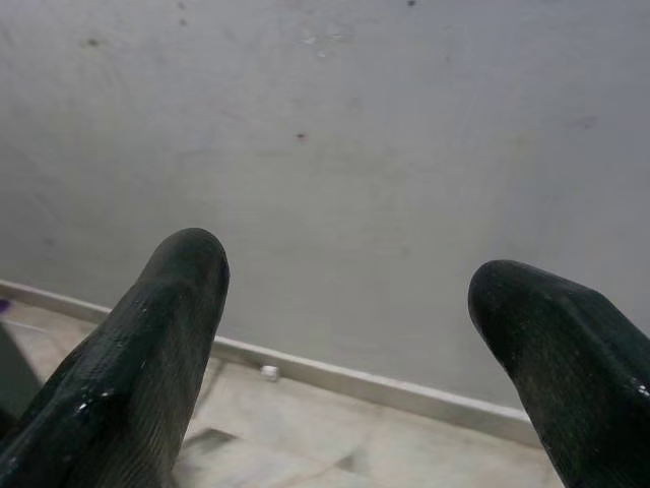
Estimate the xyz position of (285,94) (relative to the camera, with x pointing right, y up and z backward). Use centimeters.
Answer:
(-6.9, 25.1, -68.0)

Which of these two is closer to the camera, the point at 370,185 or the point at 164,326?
the point at 164,326

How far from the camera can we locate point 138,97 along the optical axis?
0.809 m

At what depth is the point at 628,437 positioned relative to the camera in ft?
0.191

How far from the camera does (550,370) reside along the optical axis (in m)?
0.073

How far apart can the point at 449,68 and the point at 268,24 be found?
0.912 ft

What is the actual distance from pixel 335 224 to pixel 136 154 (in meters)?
0.450

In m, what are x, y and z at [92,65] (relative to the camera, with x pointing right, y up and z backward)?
(-0.464, 0.358, -0.812)

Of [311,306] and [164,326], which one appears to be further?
[311,306]

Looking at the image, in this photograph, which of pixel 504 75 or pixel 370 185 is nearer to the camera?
pixel 504 75

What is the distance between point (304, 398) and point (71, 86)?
2.800ft

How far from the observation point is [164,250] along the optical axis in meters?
0.089

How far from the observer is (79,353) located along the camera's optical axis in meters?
0.060

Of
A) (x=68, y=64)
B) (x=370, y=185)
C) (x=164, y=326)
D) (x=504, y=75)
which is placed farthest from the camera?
(x=68, y=64)

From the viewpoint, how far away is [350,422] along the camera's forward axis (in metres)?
0.940

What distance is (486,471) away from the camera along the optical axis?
83.1 cm

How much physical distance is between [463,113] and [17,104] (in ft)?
3.109

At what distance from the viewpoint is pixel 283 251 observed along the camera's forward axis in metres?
0.853

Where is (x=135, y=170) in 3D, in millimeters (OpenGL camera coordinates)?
(-412, 163, -884)

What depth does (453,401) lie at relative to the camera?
0.876m

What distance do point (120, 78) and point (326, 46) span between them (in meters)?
0.453

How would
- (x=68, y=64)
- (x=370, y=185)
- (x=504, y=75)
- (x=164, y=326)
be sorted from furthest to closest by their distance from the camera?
(x=68, y=64) → (x=370, y=185) → (x=504, y=75) → (x=164, y=326)

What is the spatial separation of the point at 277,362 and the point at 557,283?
100.7 cm
